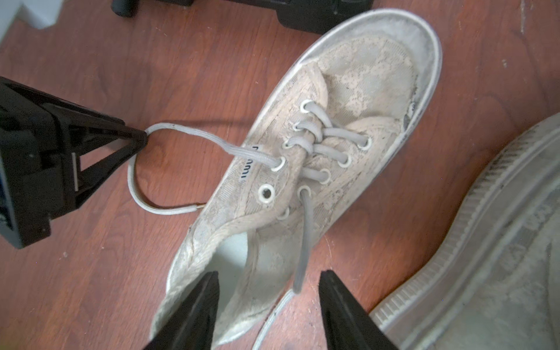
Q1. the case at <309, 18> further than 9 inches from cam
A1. Nope.

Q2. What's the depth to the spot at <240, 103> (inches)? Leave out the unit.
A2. 7.2

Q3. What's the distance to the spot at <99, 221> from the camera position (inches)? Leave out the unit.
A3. 7.7

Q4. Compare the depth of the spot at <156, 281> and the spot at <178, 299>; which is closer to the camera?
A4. spot at <178, 299>

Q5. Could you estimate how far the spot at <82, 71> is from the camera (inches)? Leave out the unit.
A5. 8.4

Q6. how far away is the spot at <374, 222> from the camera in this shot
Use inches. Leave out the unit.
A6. 6.2

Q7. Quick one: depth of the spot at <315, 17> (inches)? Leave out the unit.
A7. 5.8

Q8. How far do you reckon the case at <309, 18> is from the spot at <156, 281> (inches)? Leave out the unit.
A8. 9.8

